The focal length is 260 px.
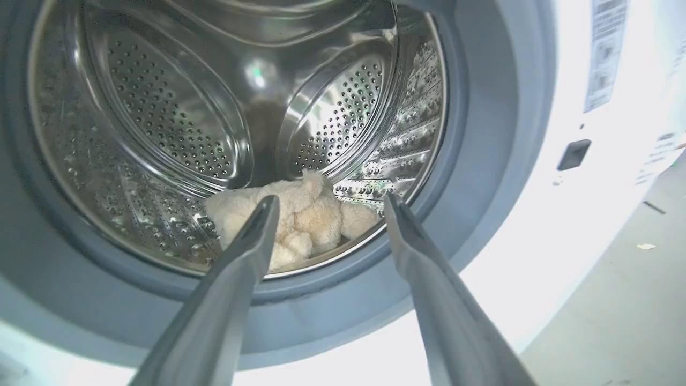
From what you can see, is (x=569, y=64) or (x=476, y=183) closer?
(x=569, y=64)

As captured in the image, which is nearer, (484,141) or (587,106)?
(587,106)

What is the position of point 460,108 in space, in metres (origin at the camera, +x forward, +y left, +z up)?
(0.205, -0.097, 0.062)

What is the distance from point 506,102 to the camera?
0.540 ft

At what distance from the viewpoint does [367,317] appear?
0.234 m

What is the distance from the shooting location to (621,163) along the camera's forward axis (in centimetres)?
18.4

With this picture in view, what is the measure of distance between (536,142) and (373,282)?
181 millimetres

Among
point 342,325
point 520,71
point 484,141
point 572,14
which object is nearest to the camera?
point 572,14

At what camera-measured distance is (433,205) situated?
0.848 ft

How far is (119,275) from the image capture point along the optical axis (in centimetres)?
18.0

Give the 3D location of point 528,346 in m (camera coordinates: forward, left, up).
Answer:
(0.337, -0.256, -0.215)

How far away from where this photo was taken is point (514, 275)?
0.788ft

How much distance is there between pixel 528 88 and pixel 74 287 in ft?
0.965

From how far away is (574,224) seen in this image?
0.214 meters

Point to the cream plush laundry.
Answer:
(299, 214)

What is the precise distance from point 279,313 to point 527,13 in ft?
0.912

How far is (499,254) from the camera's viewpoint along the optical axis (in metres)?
0.220

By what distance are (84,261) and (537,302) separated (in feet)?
1.328
